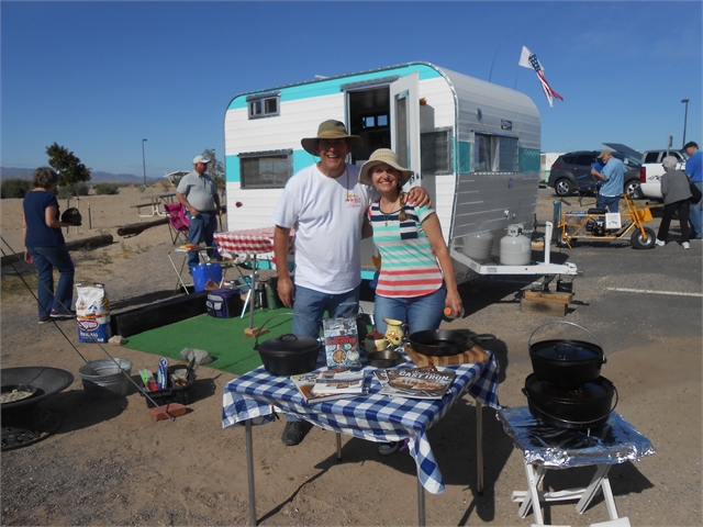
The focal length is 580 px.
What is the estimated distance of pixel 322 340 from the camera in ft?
9.63

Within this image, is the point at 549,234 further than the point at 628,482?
Yes

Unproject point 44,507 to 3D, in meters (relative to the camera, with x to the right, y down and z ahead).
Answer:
(-1.57, 1.25, 2.97)

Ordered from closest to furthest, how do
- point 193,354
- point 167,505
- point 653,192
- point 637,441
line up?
1. point 637,441
2. point 167,505
3. point 193,354
4. point 653,192

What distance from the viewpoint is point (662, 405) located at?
3953 millimetres

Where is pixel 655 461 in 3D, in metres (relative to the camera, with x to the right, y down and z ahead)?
(1.69, 1.10, 3.22)

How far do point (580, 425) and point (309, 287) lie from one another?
5.27 ft

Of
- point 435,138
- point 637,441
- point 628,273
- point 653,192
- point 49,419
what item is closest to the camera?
point 637,441

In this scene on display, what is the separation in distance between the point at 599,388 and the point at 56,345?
514 cm

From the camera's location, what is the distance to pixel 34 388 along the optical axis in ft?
12.4

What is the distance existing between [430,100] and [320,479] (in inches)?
167

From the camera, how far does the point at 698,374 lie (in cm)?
451

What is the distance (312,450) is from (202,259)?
4.95 meters

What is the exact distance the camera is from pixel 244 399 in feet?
8.41

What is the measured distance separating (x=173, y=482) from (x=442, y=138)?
4.28 m

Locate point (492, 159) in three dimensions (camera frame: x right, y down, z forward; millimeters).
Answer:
(1691, -1244, 6941)

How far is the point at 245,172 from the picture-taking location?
7.86 metres

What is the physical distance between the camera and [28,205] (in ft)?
20.1

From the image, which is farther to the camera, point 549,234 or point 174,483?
point 549,234

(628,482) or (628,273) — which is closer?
(628,482)

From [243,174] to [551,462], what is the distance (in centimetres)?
633

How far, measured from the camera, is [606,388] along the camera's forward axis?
2.45 meters

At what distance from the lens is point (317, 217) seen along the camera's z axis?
10.7 ft
